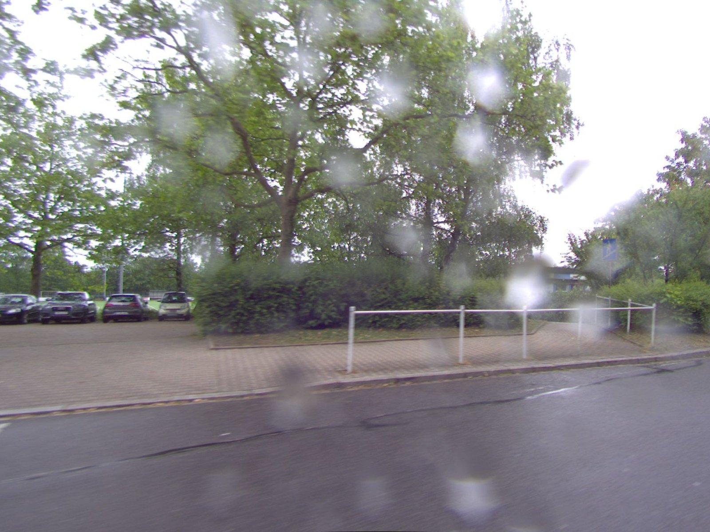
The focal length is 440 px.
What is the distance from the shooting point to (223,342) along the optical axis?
1006 centimetres

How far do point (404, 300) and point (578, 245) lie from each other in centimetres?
863

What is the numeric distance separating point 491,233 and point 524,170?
12.5 ft

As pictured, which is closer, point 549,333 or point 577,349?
point 577,349

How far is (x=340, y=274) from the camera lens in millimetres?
11924

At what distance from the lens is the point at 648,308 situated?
1124cm

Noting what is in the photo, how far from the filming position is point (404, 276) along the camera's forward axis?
1225 cm

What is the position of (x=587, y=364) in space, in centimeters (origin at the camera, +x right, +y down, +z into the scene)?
(440, 179, 803)

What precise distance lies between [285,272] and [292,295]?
67 centimetres

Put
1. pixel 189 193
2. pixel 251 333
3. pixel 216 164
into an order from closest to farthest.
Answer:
pixel 251 333 → pixel 216 164 → pixel 189 193

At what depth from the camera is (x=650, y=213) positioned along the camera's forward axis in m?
12.5

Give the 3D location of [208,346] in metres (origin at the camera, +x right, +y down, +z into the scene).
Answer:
(-3.04, 1.61, 9.27)

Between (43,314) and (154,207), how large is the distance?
7553mm

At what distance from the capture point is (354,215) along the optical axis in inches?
687

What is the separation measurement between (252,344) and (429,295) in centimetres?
482

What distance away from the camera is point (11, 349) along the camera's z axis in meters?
9.38

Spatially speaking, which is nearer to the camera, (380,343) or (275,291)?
(380,343)

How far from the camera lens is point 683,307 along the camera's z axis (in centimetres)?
1093

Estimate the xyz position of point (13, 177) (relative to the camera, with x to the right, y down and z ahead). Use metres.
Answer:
(-17.90, -4.44, 24.08)

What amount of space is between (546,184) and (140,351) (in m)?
9.70

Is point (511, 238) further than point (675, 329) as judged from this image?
Yes

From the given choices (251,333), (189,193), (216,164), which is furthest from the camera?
(189,193)

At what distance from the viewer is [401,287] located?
39.1 ft
